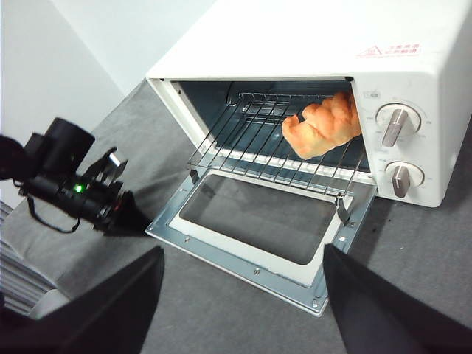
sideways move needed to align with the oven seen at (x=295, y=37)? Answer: Right by 5.6 cm.
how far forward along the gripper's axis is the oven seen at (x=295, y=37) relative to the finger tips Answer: About 27.4 cm.
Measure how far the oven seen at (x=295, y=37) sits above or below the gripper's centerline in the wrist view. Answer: Up by 8.0 cm.
